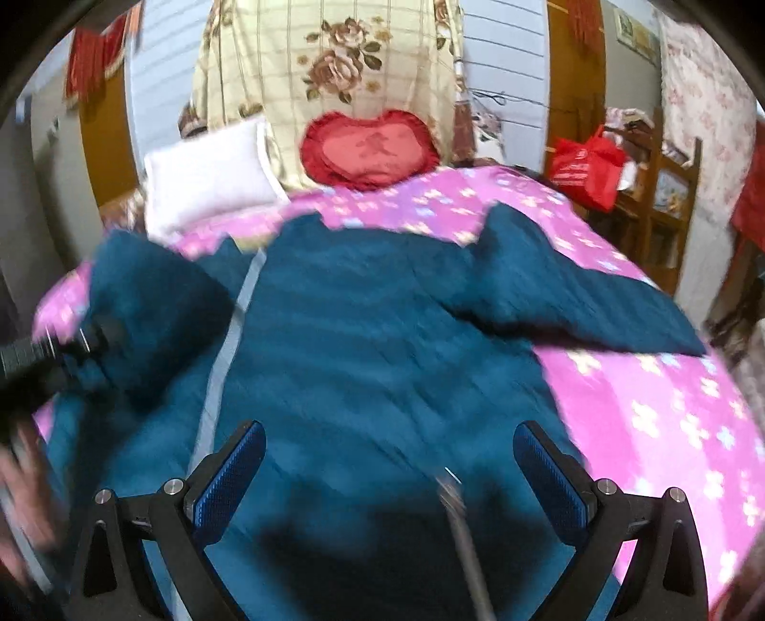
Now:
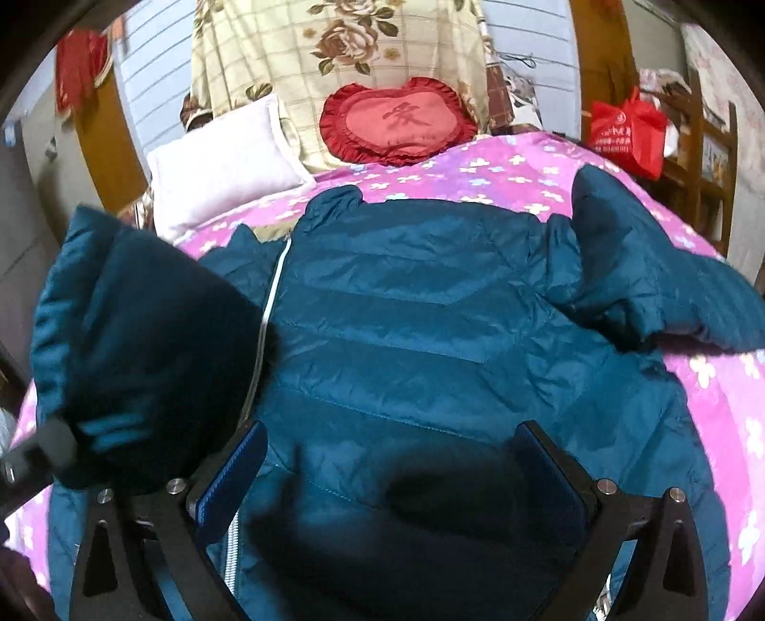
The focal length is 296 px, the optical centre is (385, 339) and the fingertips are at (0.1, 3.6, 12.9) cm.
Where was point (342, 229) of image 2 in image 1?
[302, 245]
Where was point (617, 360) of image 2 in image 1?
[479, 342]
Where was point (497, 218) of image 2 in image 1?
[419, 243]
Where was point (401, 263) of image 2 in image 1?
[340, 273]
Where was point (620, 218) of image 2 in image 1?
[503, 244]
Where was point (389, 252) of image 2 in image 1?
[333, 265]
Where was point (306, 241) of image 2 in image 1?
[275, 253]
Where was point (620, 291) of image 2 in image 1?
[485, 293]
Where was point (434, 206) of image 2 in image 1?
[376, 233]
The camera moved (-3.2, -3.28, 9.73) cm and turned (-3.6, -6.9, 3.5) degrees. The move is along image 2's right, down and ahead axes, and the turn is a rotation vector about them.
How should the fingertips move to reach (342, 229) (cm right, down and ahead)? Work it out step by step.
In image 1: (302, 245)
Lens distortion: too large to triangulate
Estimated depth ≈ 29.6 cm
Right of the camera ≈ -4.5 cm
Down from the camera ≈ -11.7 cm
Offset = (right, down, depth) − fingertips = (-4.5, -11.7, 29.6) − (0.1, 3.6, 12.9) = (-4.6, -15.3, 16.7) cm
Is that point where the fingertips would close? no
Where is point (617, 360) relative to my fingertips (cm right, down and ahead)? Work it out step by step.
In image 1: (479, 342)
Lens distortion: too large to triangulate
Estimated depth ≈ 14.7 cm
Right of the camera ≈ 15.0 cm
Down from the camera ≈ 1.4 cm
Offset = (right, down, depth) − fingertips = (15.0, 1.4, 14.7) − (0.1, 3.6, 12.9) = (14.9, -2.2, 1.8) cm
Is that point where the fingertips would close? no
